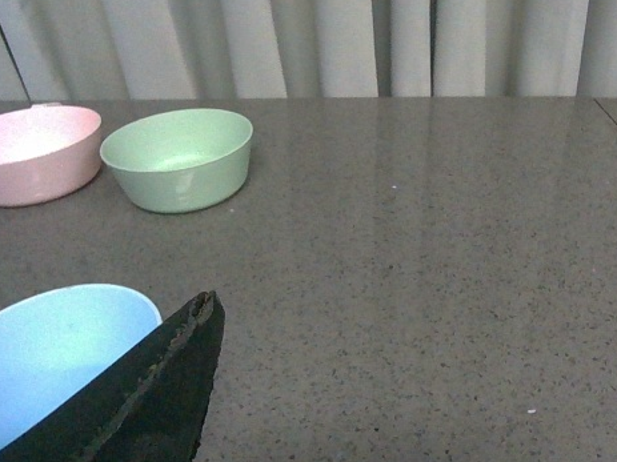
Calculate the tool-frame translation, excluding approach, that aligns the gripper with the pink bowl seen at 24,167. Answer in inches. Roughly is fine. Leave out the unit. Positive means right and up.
(-11, -5)

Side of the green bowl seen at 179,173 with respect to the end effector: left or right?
left

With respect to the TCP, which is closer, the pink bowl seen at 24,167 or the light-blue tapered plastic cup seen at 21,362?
light-blue tapered plastic cup

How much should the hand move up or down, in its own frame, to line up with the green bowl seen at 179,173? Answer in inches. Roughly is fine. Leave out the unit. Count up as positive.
-4

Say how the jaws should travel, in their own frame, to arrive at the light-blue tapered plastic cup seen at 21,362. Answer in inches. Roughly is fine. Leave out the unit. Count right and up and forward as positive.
(-6, -4, 3)

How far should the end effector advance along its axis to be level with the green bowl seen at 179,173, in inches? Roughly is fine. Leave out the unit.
10

